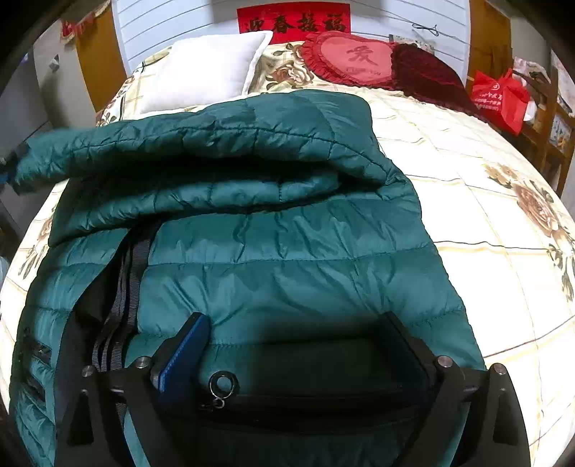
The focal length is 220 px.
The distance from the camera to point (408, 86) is 59 cm.
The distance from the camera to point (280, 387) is 8 cm.
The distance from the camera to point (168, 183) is 14 cm.
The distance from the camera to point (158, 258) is 13 cm.
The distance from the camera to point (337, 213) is 15 cm.
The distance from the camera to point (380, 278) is 11 cm.
